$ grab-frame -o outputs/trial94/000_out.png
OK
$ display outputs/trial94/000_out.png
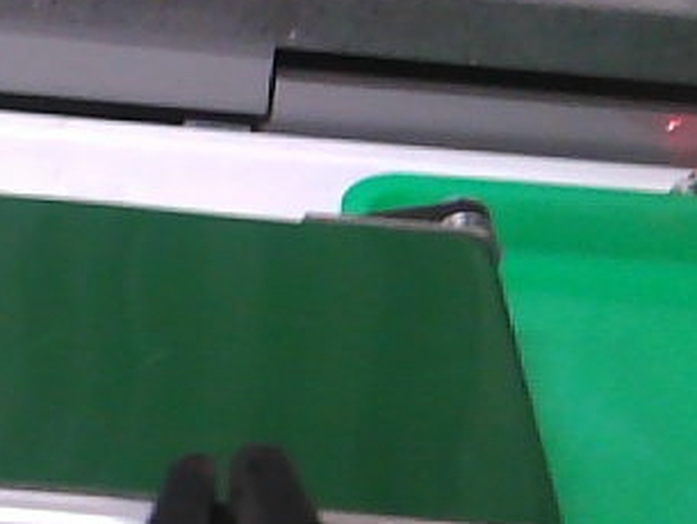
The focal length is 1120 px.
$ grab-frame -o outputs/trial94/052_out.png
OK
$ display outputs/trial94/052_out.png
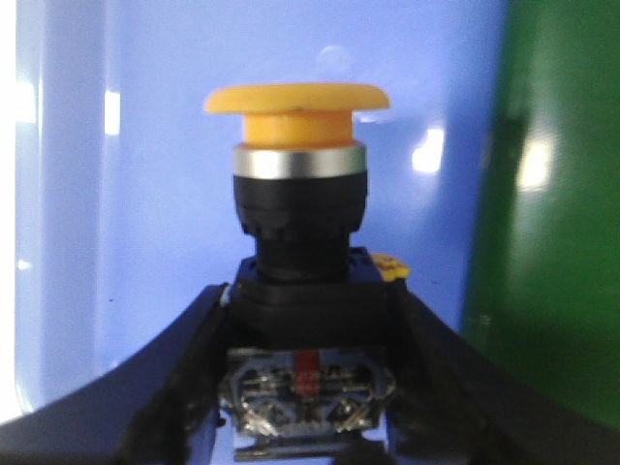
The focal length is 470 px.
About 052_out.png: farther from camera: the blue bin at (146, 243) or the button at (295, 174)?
The more distant is the blue bin.
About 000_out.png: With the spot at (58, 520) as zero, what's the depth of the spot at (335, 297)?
The spot at (335, 297) is 9.1 centimeters farther back.
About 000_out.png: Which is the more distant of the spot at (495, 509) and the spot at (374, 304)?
The spot at (374, 304), I'd say.
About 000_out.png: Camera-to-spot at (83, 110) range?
It's about 63.1 centimeters away.
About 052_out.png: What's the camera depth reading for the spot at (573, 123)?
Maybe 13.6 centimeters.
